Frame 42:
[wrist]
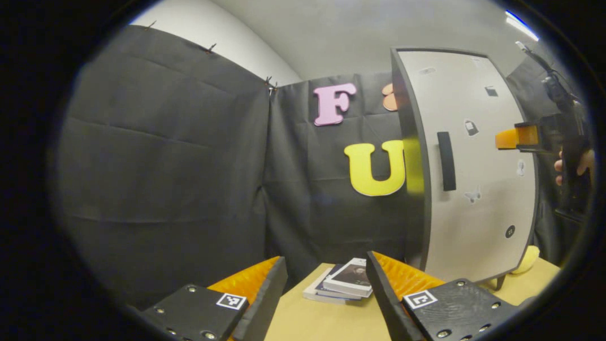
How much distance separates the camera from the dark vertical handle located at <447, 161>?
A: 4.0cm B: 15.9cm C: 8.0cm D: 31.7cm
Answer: D
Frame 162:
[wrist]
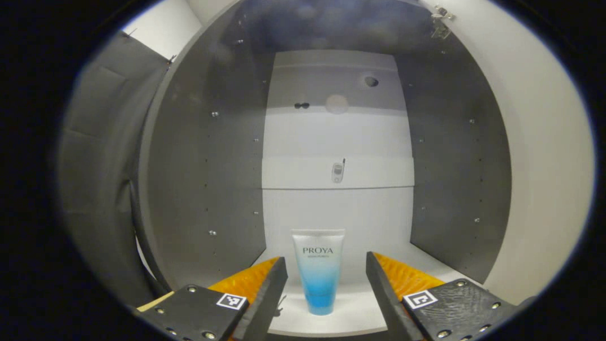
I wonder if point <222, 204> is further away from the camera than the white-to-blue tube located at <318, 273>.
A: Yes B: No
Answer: A
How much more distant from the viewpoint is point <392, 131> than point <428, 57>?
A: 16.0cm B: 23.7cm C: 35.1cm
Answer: A
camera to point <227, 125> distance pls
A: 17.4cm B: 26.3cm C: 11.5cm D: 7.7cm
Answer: B
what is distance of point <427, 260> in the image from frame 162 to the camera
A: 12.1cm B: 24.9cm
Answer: B
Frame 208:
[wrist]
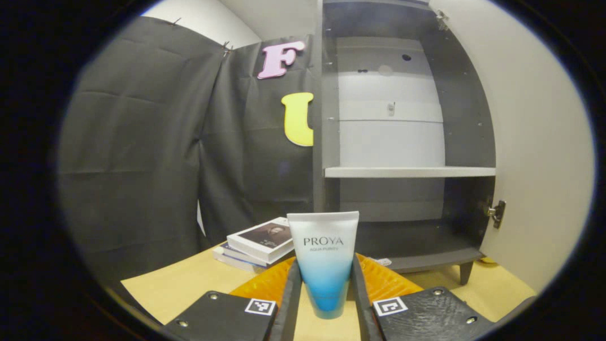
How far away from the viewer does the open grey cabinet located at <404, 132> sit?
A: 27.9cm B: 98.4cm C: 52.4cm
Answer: C
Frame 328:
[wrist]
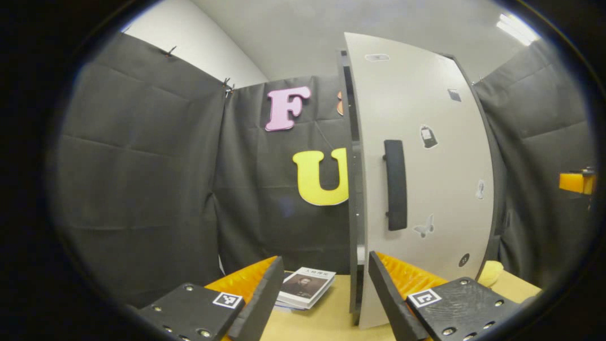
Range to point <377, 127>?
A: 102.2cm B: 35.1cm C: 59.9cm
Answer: B
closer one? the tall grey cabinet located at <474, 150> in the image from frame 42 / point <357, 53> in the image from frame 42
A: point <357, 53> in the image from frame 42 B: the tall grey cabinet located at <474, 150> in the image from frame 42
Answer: B
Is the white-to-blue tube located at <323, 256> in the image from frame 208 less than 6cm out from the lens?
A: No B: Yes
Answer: A
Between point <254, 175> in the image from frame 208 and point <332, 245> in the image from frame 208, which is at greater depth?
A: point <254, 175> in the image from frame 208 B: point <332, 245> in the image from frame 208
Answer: A
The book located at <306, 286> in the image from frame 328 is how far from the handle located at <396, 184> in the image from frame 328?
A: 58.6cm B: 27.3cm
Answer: A
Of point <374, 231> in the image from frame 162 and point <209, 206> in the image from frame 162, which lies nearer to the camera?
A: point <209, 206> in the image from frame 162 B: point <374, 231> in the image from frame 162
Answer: A
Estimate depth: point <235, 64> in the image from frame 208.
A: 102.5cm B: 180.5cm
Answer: A
